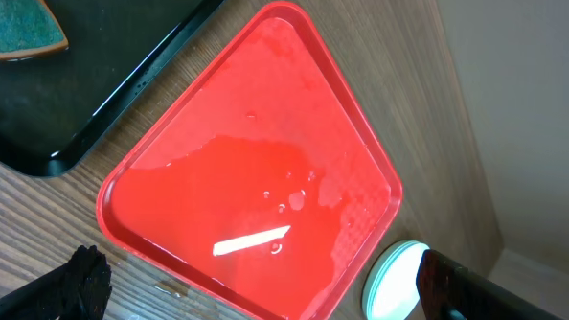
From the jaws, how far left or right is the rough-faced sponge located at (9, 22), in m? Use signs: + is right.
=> -0.161
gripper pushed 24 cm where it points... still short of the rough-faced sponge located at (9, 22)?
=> No
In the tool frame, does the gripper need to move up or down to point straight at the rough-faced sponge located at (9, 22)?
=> up
